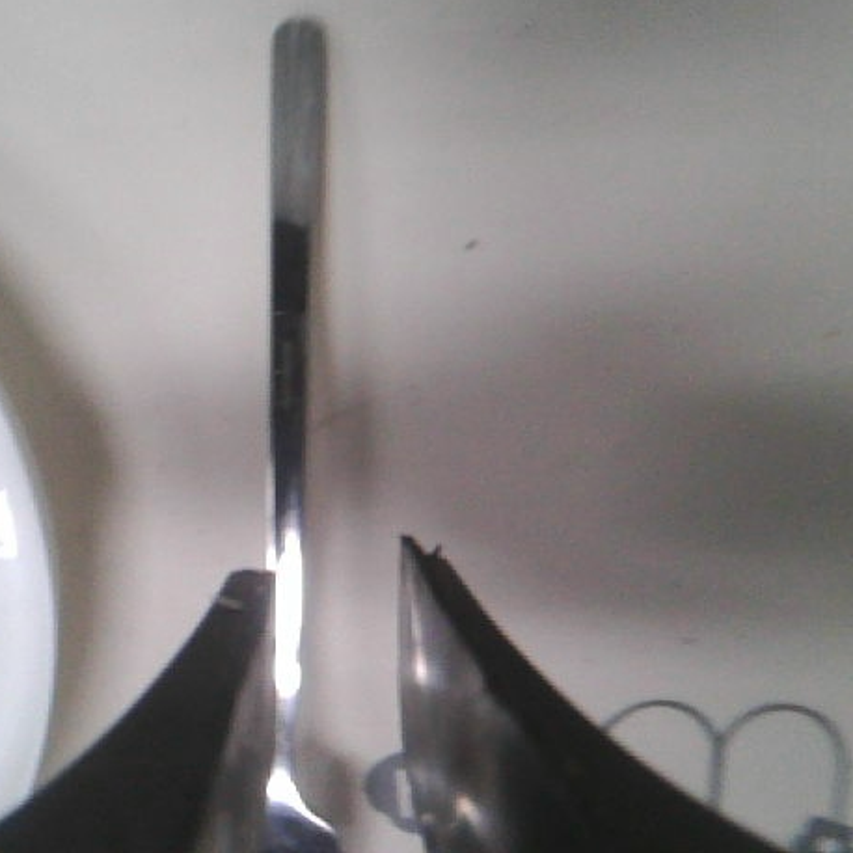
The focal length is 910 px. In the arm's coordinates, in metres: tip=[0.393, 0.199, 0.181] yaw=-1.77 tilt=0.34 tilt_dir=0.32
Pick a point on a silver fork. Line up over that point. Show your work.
Silver fork: pixel (287, 444)
Going straight down, the gripper lands at: (401, 531)
Gap right in the picture ~ -0.021 m
Gap up in the picture ~ 0.017 m
Picture right, in the arm's axes = (cos(yaw), sin(yaw)) = (cos(-1.77), sin(-1.77)) = (-0.198, -0.980)
Picture up, in the arm's axes = (-sin(yaw), cos(yaw)) = (0.980, -0.198)
Move = gap right * picture right + gap up * picture up = -0.021 * (-0.198, -0.980) + 0.017 * (0.980, -0.198) = (0.021, 0.017) m
New position = tip + move = (0.393, 0.199) + (0.021, 0.017) = (0.414, 0.216) m
Length of the move = sqrt(0.021**2 + 0.017**2) = 0.027 m
Lined up to begin with (within 0.02 m)? 0.027 >= 0.02, so no
